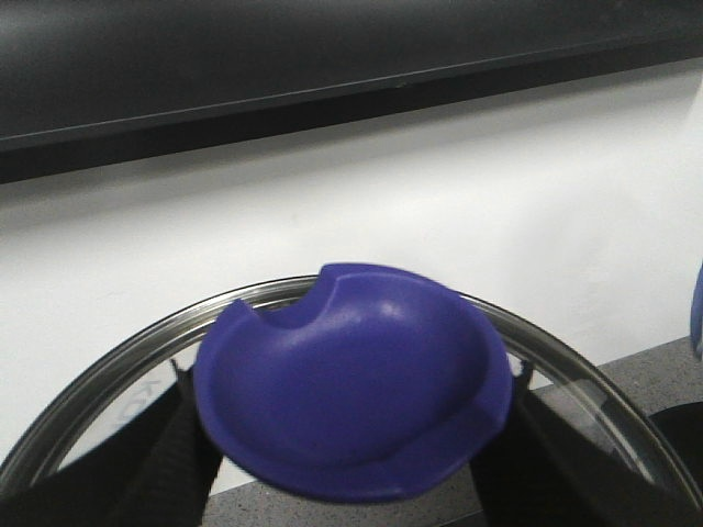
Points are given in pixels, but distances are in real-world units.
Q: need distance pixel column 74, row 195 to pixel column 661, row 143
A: 45.5 centimeters.
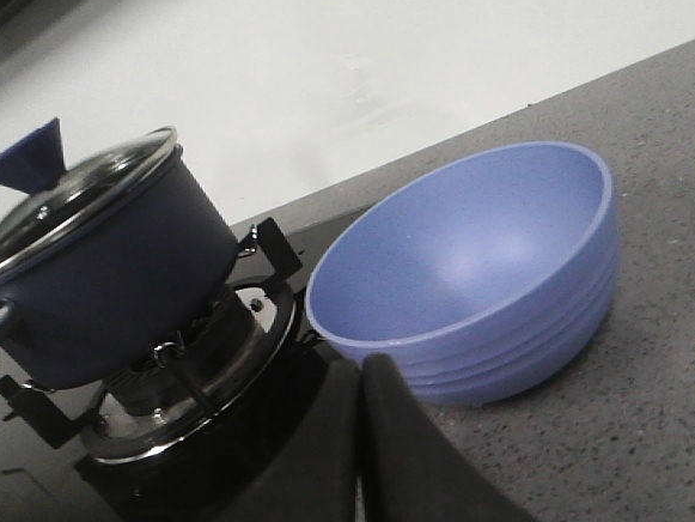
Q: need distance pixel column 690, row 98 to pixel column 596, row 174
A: 21.7 centimeters.
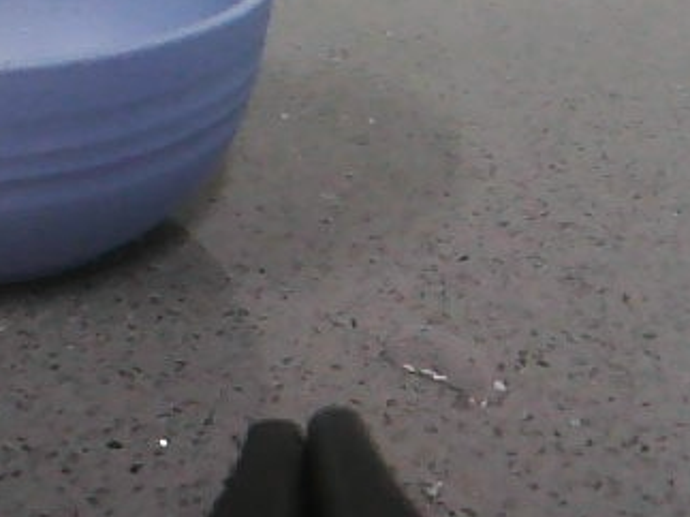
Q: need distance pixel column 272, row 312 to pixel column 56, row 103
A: 8.1 centimeters.
